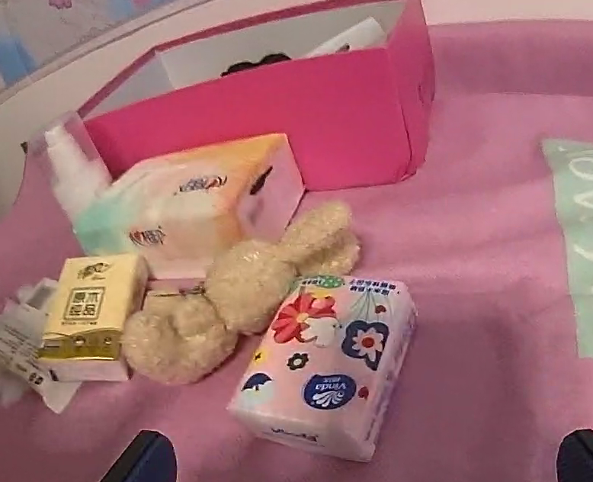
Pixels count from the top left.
Input: Judging by depth only, is the spot at 2,120 nearer to the viewer than the spot at 207,130? Answer yes or no.
Output: No.
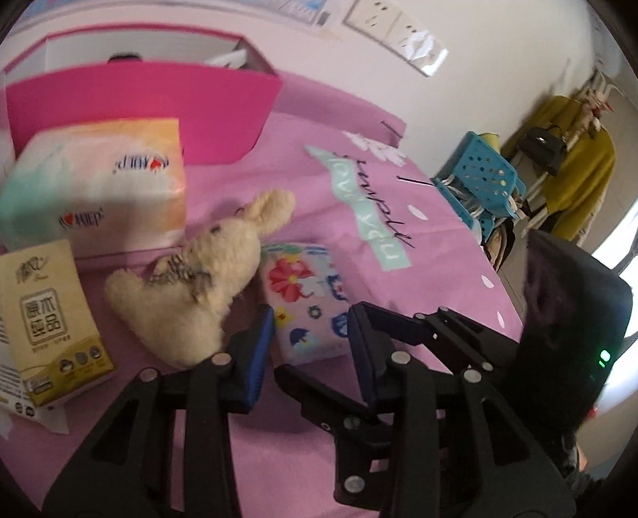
Input: Judging by depth only, is the spot at 298,393 nearer to the viewer than the spot at 451,383? Answer yes or no.
Output: No.
